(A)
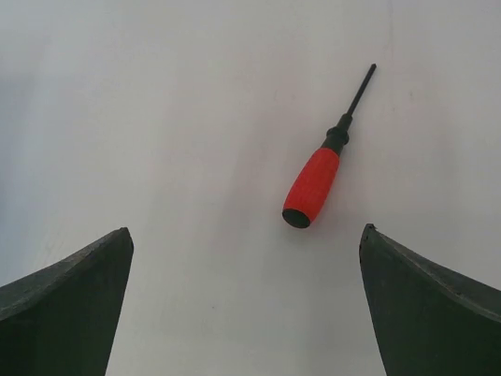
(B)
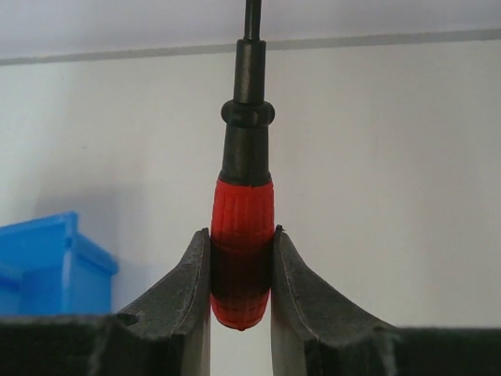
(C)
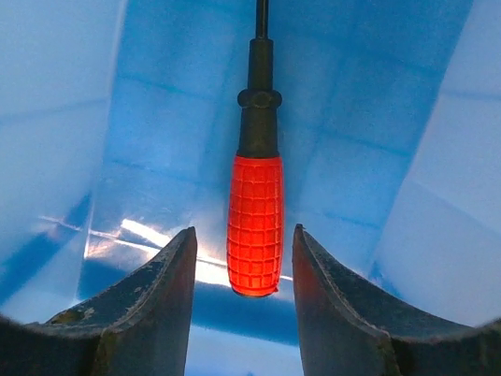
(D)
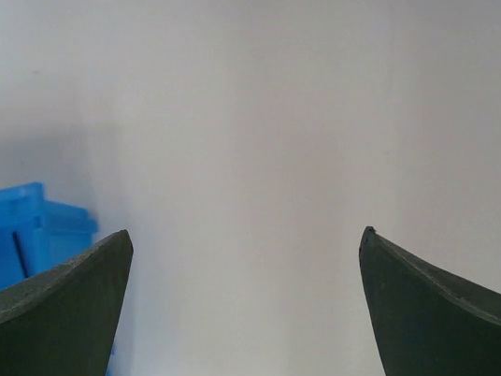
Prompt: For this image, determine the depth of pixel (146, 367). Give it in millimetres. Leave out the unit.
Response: 437

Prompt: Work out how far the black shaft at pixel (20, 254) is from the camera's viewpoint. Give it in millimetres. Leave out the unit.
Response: 465

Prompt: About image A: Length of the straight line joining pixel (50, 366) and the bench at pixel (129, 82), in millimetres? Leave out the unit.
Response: 304

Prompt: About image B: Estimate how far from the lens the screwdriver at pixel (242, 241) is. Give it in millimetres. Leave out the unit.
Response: 129

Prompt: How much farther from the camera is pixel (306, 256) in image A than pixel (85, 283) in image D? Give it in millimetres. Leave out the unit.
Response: 144

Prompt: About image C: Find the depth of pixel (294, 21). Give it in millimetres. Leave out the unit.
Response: 152

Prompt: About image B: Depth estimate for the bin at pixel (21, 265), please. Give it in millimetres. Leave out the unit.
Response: 514

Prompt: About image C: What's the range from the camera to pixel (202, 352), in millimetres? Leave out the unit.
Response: 173

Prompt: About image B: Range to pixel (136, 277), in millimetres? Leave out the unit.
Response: 511

